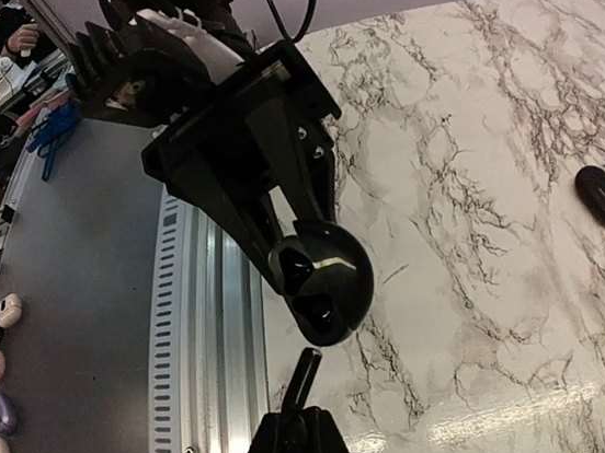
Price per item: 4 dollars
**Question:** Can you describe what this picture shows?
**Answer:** A black robotic gripper holds a glossy black rounded object with two hollows over a white marble-patterned surface, with a metal rail alongside and another dark gripper tip at the bottom edge.

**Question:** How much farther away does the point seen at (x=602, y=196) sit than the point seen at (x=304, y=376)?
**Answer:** roughly 17 cm

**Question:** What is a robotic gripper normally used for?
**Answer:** It is used to grasp, hold and move objects.

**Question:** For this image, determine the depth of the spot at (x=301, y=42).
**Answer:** roughly 53 cm

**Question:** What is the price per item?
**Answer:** 4 dollars

